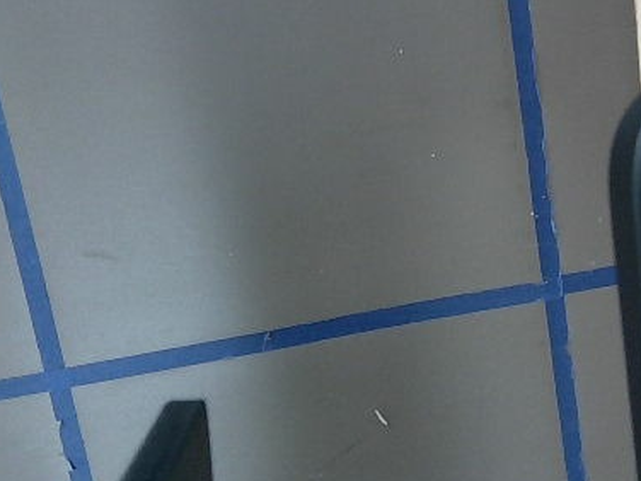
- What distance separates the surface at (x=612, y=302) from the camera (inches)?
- 16.8 inches.
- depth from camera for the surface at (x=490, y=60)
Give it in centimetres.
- 40.4 centimetres.
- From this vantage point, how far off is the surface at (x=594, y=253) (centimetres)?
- 42.1 centimetres.
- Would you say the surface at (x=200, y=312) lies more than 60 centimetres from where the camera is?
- No.
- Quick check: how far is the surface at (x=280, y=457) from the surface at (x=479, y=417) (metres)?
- 0.112 metres.
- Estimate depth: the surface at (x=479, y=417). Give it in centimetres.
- 43.9 centimetres.
